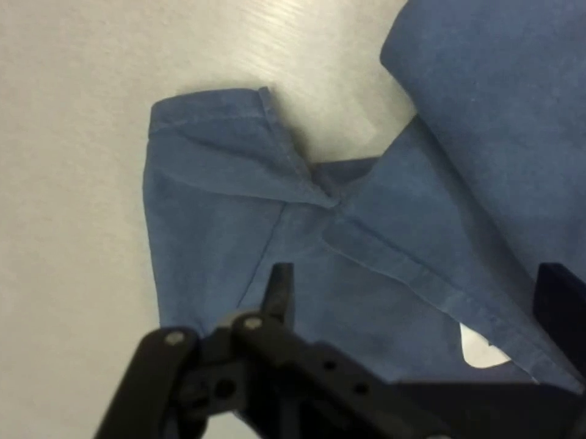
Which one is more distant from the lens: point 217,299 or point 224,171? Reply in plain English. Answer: Ranking point 217,299 and point 224,171 by depth, the farther comes out as point 217,299.
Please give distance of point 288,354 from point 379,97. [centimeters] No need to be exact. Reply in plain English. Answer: The distance from point 288,354 to point 379,97 is 16cm.
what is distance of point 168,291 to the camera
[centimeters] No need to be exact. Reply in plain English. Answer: From the lens, point 168,291 is about 29cm away.
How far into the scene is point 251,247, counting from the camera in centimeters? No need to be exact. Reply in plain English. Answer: Looking through the camera, point 251,247 is about 26cm away.
